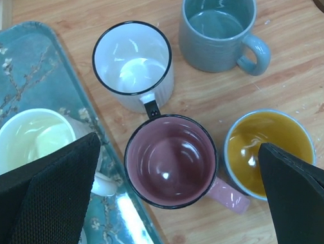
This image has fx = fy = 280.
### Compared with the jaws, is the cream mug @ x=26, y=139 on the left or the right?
Left.

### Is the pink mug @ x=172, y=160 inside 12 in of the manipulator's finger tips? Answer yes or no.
Yes.

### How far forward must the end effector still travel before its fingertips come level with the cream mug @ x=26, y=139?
4.0 in.

